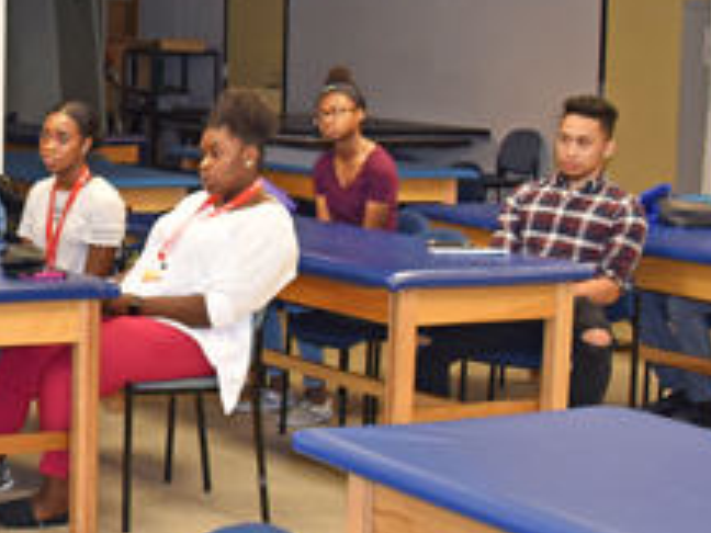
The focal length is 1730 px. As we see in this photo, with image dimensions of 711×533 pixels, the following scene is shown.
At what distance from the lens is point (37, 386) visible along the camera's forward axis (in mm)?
4663

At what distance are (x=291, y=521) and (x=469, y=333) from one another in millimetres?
777

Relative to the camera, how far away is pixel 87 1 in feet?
28.3

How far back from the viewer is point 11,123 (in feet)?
34.2

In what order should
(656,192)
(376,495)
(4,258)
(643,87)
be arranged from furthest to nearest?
(643,87)
(656,192)
(4,258)
(376,495)

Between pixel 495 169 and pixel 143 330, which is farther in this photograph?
pixel 495 169

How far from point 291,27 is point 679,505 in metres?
11.2

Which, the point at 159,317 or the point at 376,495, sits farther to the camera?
the point at 159,317

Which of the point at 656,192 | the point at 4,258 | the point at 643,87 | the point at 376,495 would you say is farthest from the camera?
the point at 643,87

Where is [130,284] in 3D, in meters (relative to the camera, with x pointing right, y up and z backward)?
(-0.61, -0.05, -4.65)

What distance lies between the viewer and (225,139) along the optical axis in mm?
4472

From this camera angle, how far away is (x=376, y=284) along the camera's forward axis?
4641mm

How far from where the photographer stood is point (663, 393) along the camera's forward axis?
6.36m

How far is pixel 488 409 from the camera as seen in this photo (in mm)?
4923

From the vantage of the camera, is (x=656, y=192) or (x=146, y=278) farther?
(x=656, y=192)

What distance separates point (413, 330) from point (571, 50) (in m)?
6.64

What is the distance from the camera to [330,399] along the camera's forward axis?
641 cm

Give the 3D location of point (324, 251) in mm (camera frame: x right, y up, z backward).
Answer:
(-92, 43, -5056)

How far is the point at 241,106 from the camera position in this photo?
4.52 metres

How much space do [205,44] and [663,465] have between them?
11833mm

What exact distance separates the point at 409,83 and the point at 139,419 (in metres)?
6.57

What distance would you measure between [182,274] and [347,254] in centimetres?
60

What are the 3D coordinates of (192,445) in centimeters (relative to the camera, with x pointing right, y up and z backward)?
(-53, -59, -566)
